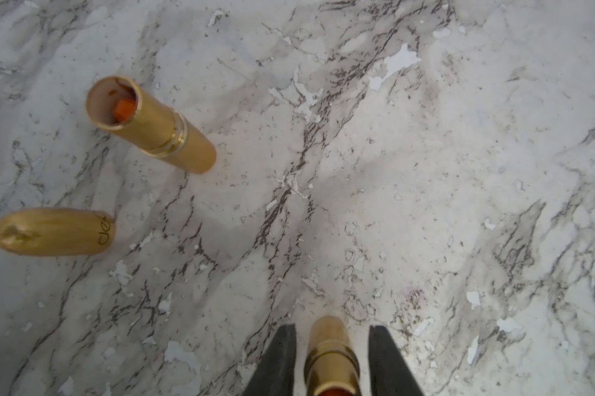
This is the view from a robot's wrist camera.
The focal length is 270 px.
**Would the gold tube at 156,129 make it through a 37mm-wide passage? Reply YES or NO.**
YES

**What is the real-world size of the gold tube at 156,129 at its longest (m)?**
Around 0.055m, longest side.

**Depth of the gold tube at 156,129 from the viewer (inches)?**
Around 3.6in.

